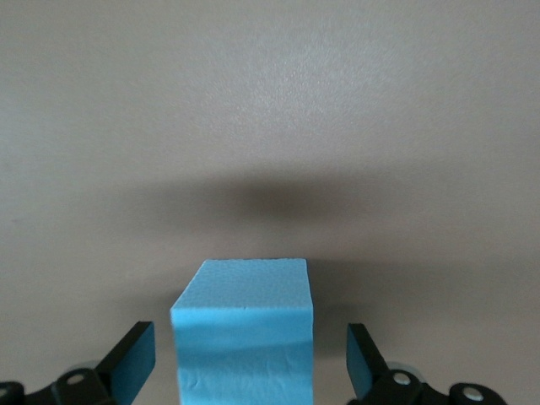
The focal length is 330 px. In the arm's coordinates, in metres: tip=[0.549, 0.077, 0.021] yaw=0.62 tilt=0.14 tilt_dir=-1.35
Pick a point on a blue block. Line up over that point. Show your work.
Blue block: pixel (245, 338)
Spot straight below the gripper: (252, 329)
Error right in the image ~ 0.003 m
Error up in the image ~ 0.019 m (measured in the arm's xy plane; from this camera angle, the point appears below the landing spot)
Image right, in the arm's axes = (cos(yaw), sin(yaw)) = (cos(0.62), sin(0.62)) = (0.814, 0.581)
Image up, in the arm's axes = (-sin(yaw), cos(yaw)) = (-0.581, 0.814)
Move = error right * image right + error up * image up = 0.003 * (0.814, 0.581) + 0.019 * (-0.581, 0.814) = (-0.009, 0.017) m
Goal = tip + move = (0.549, 0.077) + (-0.009, 0.017) = (0.540, 0.094) m
Distance to move = sqrt((-0.009)**2 + 0.017**2) = 0.019 m
Lined up to begin with (within 0.02 m)? 0.019 < 0.02, so yes
